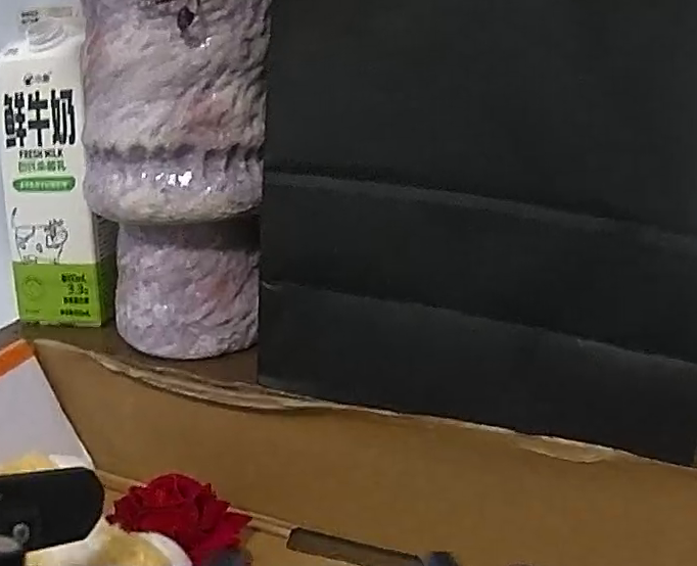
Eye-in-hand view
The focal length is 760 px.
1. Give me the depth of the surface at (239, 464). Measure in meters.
Looks like 0.317 m.
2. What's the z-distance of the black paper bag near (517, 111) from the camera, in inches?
Its depth is about 14.3 in.
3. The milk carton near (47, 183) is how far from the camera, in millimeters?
Approximately 514 mm.
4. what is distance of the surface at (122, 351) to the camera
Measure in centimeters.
Approximately 50.5 cm.
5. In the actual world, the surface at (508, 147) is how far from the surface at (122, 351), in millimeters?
They're about 293 mm apart.
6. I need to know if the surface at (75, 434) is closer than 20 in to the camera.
Yes.
